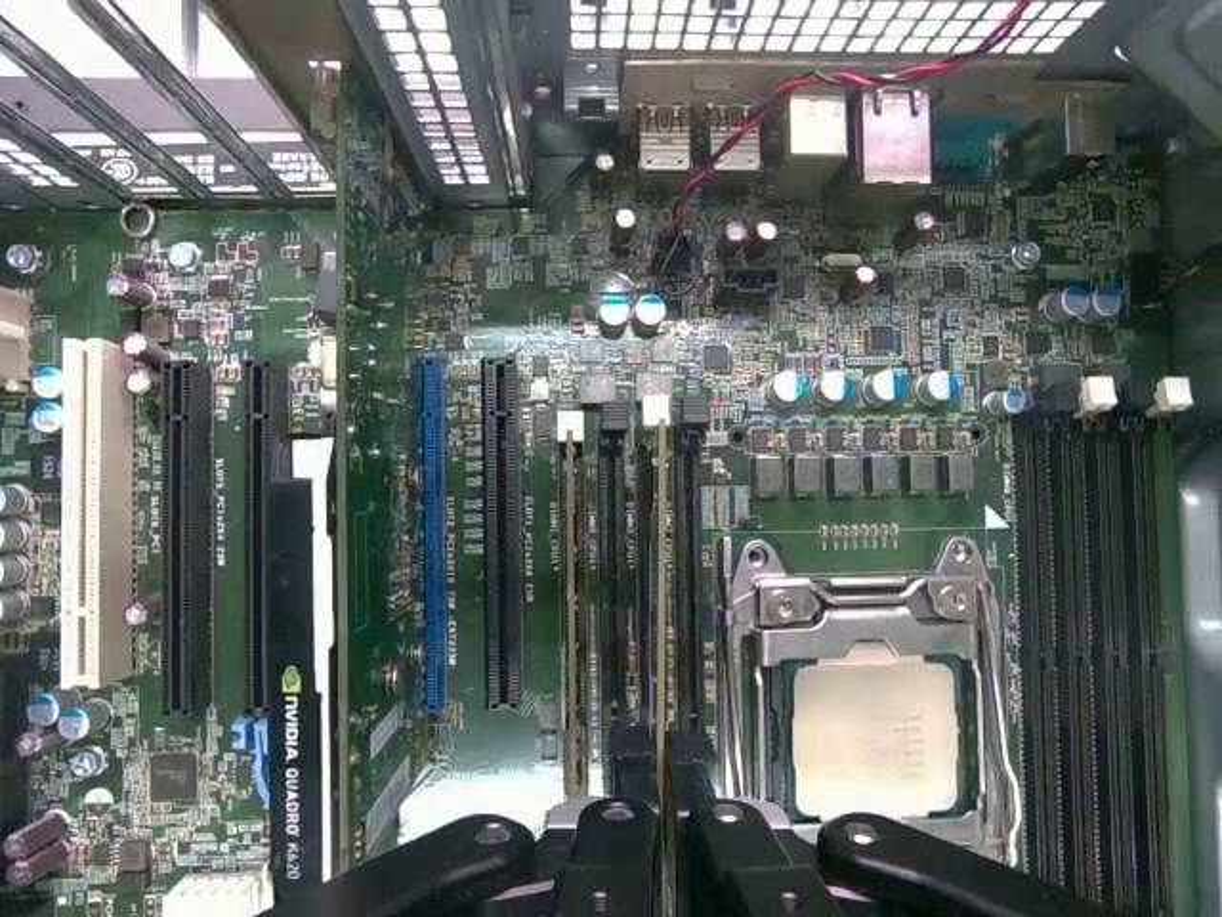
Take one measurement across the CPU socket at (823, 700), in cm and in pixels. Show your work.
Physical span ≈ 7.6 cm
Edge pixels: (721, 703), (1002, 697)
Span in the image = √((1002 - 721)² + (703 - 697)²) = 281 px
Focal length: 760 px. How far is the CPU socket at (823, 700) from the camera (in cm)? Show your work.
Depth = focal length · physical span / span in the image = 760 · 7.6 / 281 = 20.6 cm
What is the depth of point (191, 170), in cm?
18.4
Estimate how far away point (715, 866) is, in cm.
9.8
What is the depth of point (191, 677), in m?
0.188
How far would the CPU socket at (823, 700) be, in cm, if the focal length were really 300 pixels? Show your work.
Depth = focal length · physical span / span in the image = 300 · 7.6 / 281 = 8.1 cm
